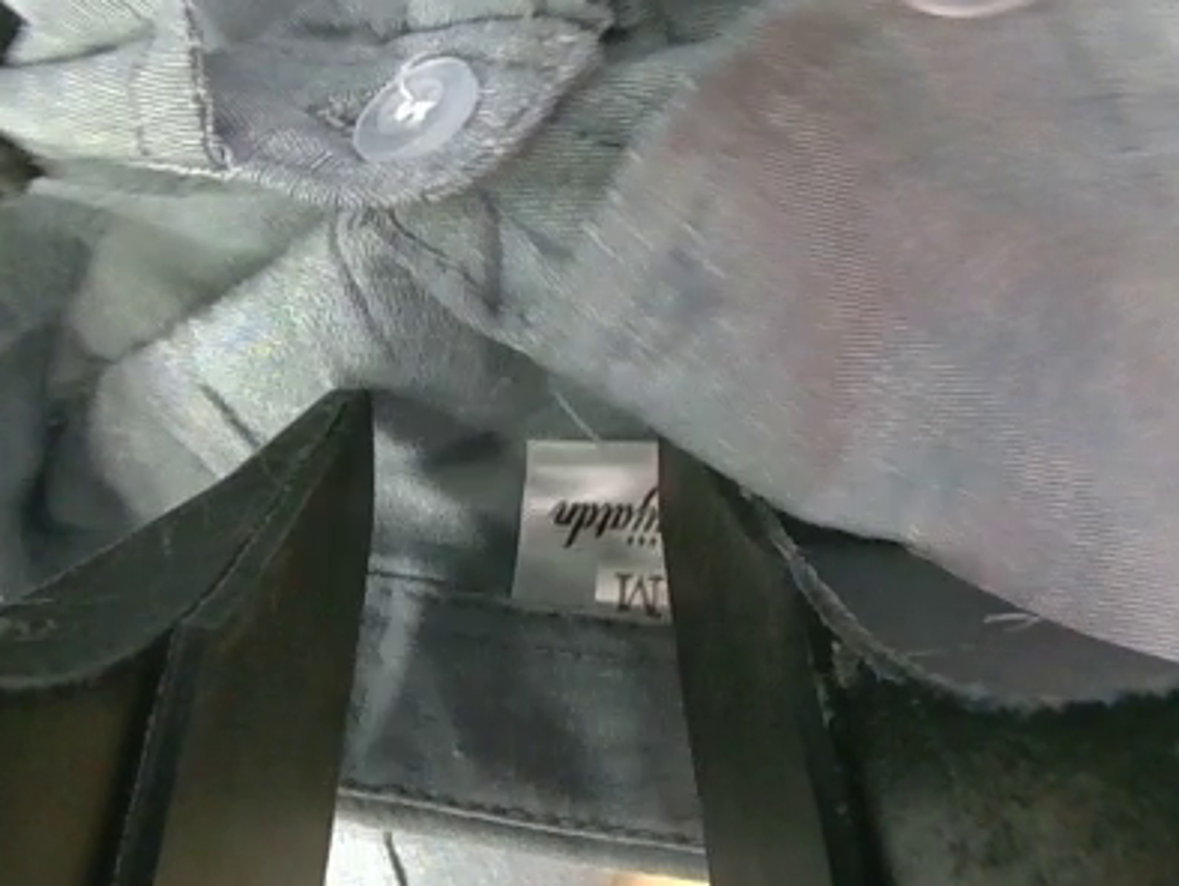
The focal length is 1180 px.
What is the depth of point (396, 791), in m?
0.144
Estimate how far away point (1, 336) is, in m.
0.150
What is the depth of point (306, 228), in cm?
14.7
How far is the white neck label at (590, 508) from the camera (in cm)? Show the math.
Physical size ≈ 2.2 cm
Endpoints: (590, 441), (590, 612)
Apparent size = 612 − 441 = 171 px
Depth = focal length × physical size ÷ apparent size = 1180 × 2.2 ÷ 171 = 15.2 cm
